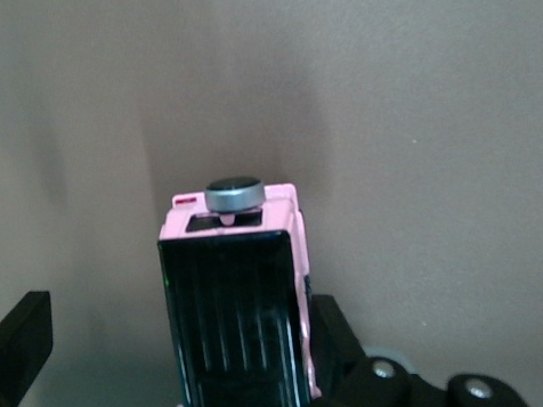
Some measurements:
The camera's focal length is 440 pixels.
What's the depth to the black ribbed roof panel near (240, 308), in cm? I'd estimate 13.6 centimetres.
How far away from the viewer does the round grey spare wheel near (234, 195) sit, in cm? Close to 14.5 centimetres.
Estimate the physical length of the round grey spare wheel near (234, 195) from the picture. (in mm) Estimated 20 millimetres.
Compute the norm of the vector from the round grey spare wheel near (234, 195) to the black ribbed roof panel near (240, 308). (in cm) About 3.5 centimetres apart.
